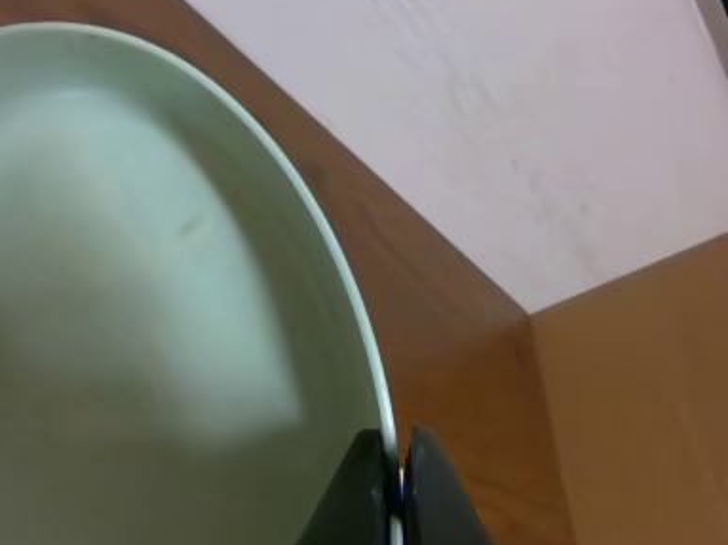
- Between the point at (523, 344) and the point at (590, 166), which is nearer the lens?
- The nearer one is the point at (590, 166).
- depth from camera for the point at (61, 2)
No need to be exact.
- That's 433mm.
- Work out whether the point at (451, 84) or the point at (443, 314) is the more distant one.
- The point at (443, 314) is more distant.
- What depth does the camera see the point at (422, 464) at? No need to be exact.
- About 80mm from the camera.
- Could you work out the distance between the point at (61, 2) and the point at (443, 314)? No need to be exact.
- 477mm or so.
- How far back from the lens is the point at (601, 357)? No need to be exact.
- The point at (601, 357) sits about 813mm away.
- Let me check the distance from the point at (590, 166) to the point at (422, 464). No need to be exact.
- They're about 681mm apart.
